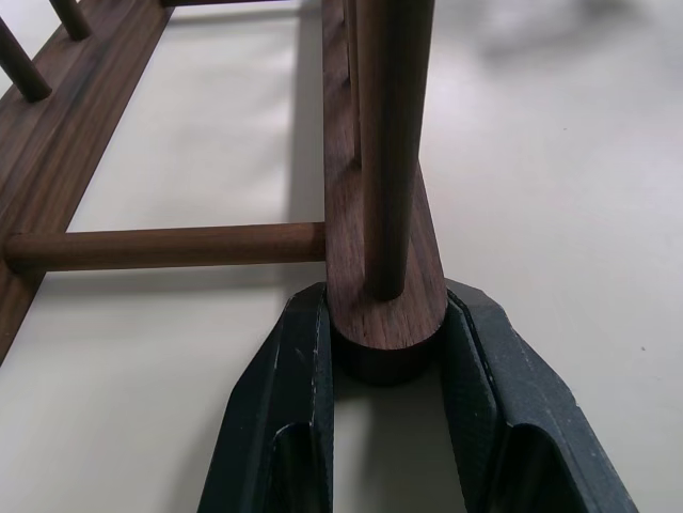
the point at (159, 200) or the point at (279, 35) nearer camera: the point at (159, 200)
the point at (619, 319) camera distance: 0.10 m
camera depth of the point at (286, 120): 0.16 m
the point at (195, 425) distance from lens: 0.09 m
